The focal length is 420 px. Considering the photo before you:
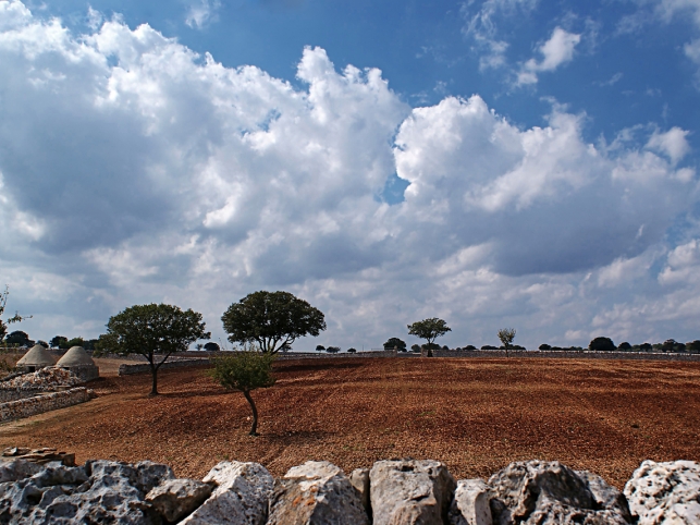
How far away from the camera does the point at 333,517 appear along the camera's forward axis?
6.99 m

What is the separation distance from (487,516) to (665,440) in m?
12.7

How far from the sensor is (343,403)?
78.8 feet

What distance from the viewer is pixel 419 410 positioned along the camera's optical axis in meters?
21.0

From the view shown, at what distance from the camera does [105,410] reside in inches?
1104

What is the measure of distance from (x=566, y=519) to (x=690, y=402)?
22426mm

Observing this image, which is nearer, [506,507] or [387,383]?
[506,507]

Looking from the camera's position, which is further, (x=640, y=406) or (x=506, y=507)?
(x=640, y=406)

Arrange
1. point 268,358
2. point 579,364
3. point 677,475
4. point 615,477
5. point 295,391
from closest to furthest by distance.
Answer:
point 677,475
point 615,477
point 268,358
point 295,391
point 579,364

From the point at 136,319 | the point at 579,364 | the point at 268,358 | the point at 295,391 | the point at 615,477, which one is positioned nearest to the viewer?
the point at 615,477

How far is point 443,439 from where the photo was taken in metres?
15.7

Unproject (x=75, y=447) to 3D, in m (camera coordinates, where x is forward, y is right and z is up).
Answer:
(19.10, -12.25, -8.30)

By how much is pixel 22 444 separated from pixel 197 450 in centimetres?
965

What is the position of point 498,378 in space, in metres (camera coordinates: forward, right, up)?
(32.17, 11.56, -9.11)

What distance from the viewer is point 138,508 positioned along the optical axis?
7.77 metres

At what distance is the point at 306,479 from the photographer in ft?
26.0

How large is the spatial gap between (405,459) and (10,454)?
36.8 ft

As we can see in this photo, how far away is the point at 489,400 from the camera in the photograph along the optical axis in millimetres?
23092

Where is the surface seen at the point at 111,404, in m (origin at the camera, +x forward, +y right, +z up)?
(30.42, -17.00, -10.22)

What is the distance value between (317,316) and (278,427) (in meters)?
42.0

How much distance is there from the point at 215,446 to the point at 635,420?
1819 cm

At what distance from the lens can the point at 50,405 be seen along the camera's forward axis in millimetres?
30407

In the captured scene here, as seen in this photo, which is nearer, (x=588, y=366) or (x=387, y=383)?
(x=387, y=383)
